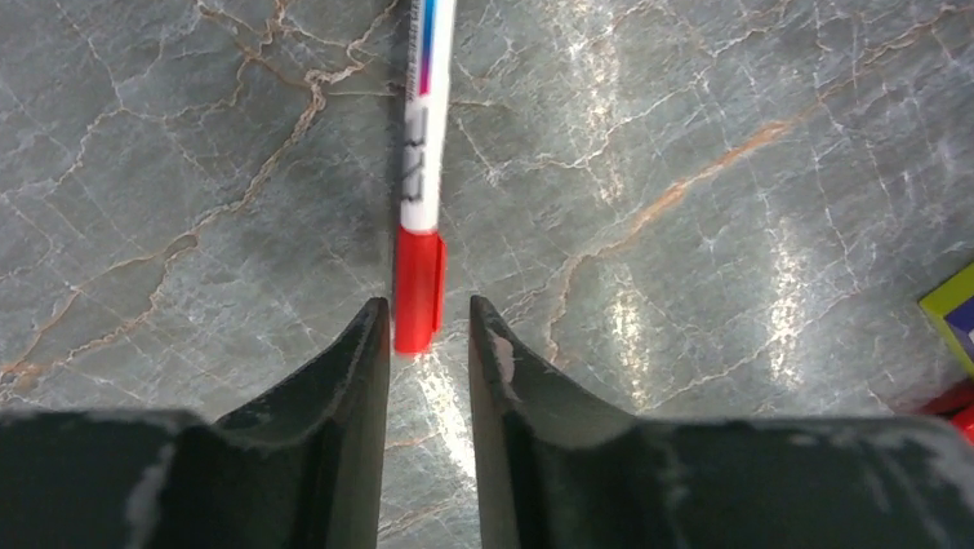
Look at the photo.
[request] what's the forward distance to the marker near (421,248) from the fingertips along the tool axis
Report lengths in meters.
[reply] Roughly 0.016 meters.
